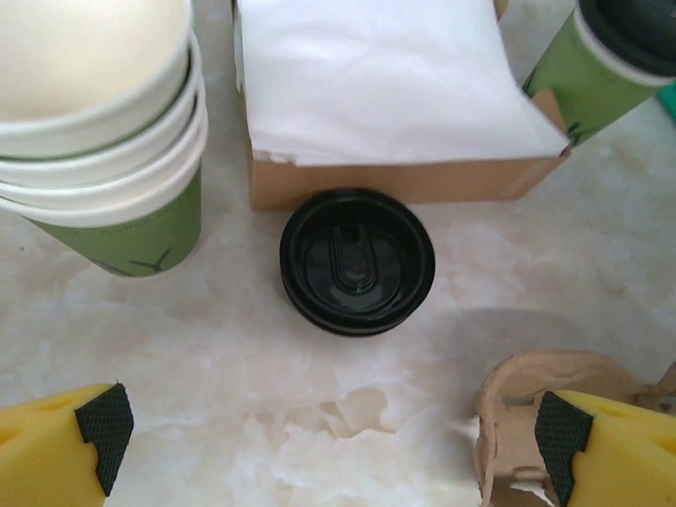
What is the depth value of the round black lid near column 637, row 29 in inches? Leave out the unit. 9.2
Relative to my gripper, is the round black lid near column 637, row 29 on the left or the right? right
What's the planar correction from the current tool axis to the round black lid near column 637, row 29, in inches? 6.8 right / 3.4 up
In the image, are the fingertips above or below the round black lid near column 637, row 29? below
